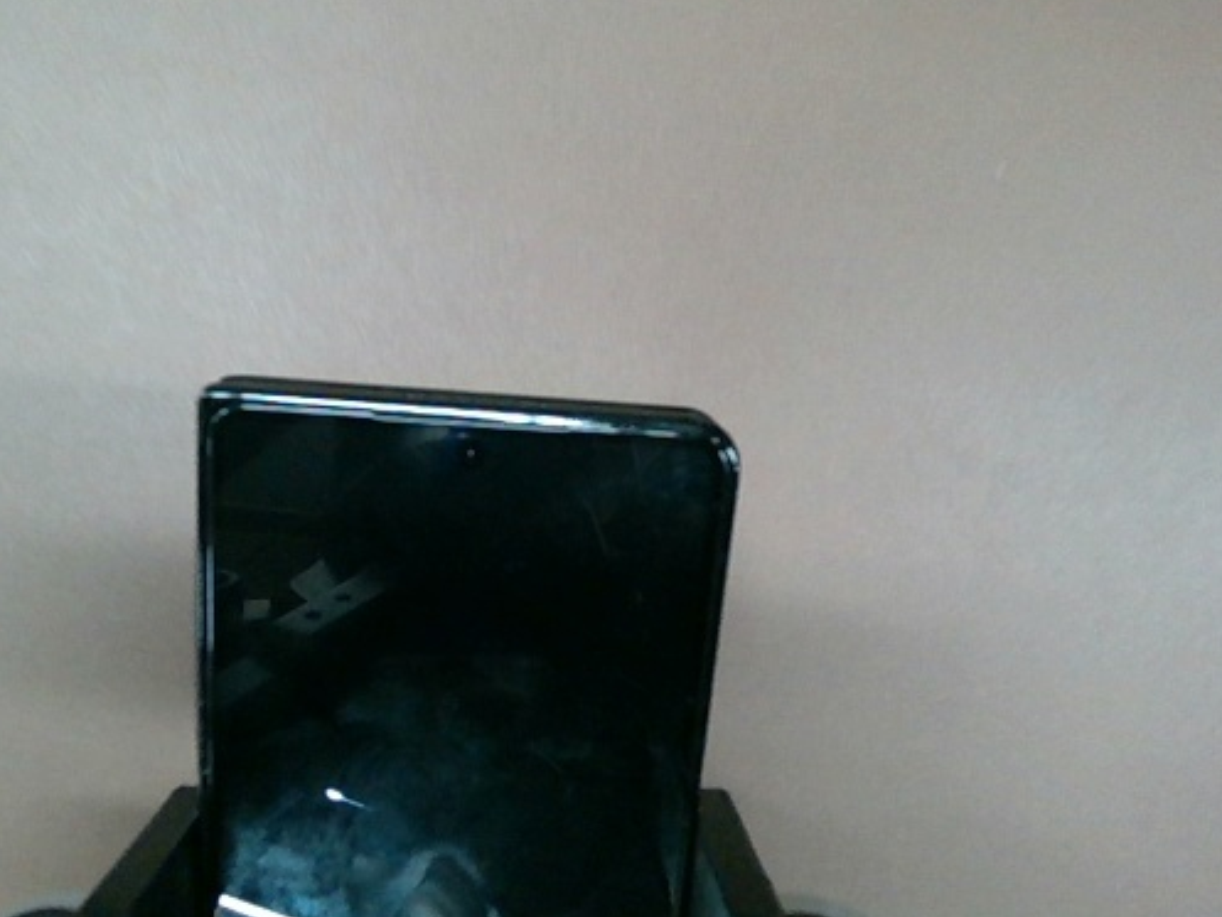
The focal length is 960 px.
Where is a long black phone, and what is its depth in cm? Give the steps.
Position in the image: (463, 588)
Edges: (202, 711), (706, 711)
Size in the image = 706 - 202 = 504 px
True size ≈ 6.9 cm
Distance = focal length * true size / size in the image = 960 * 6.9 / 504 = 13.1 cm
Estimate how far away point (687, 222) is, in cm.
20.3
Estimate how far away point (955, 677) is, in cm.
21.8
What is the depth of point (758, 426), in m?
0.21
